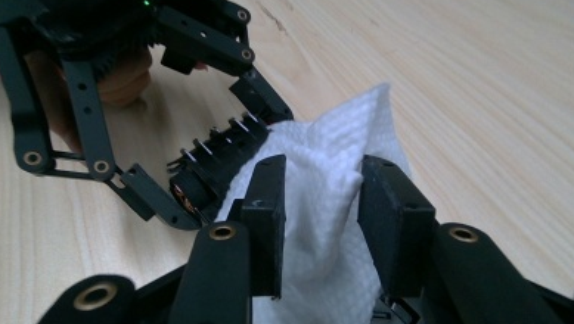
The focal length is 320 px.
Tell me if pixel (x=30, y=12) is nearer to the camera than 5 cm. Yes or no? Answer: no
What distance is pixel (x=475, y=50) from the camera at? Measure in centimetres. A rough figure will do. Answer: 26 cm
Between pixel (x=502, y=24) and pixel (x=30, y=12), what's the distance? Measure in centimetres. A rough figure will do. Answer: 35 cm
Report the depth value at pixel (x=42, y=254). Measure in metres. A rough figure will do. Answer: 0.16 m
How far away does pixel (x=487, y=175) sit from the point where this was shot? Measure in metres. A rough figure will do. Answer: 0.19 m
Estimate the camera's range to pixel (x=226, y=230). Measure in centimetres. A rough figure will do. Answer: 7 cm
